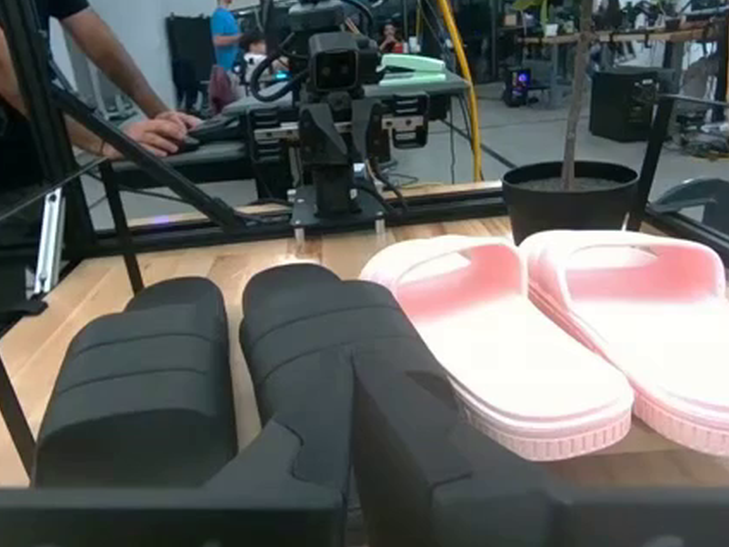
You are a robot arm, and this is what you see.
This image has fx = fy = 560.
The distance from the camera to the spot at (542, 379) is 29.1 cm.
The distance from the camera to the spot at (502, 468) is 6.3 cm.
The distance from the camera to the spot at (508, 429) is 26.8 cm.
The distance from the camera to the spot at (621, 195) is 51.3 cm.
